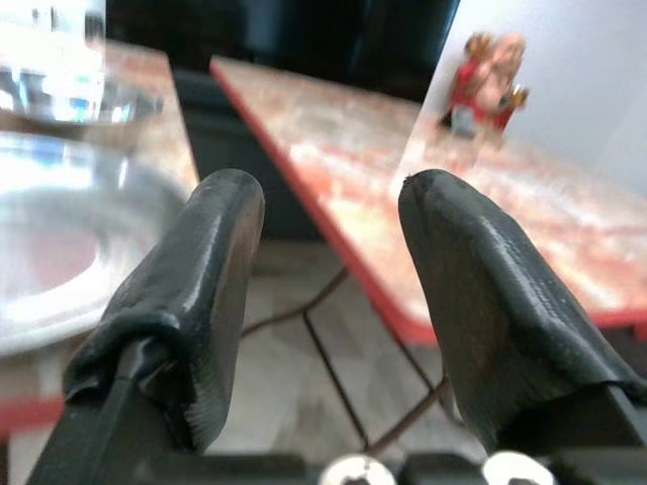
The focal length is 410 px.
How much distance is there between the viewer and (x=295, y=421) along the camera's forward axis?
0.885m

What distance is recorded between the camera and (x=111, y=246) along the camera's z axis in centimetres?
24.0

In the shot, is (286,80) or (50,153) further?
(286,80)

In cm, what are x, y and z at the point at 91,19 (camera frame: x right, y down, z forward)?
(-51.8, -48.3, 89.3)

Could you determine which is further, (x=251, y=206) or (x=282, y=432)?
(x=282, y=432)

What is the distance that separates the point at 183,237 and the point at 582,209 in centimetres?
72.1

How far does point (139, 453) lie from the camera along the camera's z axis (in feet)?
0.201

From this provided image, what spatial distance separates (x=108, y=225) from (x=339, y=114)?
1.874ft

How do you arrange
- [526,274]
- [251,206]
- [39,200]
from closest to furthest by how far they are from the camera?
[526,274] → [251,206] → [39,200]

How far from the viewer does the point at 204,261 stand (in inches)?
2.41

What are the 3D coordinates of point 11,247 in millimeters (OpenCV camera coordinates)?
(-169, 6, 217)

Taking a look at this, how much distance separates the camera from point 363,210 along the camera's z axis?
1.322 feet

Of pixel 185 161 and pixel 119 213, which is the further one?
pixel 185 161

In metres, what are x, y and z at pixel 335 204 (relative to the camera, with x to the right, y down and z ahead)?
(0.011, -0.032, 0.400)

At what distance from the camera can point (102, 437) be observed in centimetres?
5.5

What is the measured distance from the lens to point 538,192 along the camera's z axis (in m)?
0.654

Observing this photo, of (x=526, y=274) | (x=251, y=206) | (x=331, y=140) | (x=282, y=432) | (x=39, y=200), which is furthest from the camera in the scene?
(x=282, y=432)

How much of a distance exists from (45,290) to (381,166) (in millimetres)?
425

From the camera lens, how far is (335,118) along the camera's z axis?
0.721m

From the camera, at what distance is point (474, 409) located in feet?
0.225

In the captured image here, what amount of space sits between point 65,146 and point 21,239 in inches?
2.81

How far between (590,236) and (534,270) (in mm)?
571

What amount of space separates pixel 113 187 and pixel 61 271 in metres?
0.072
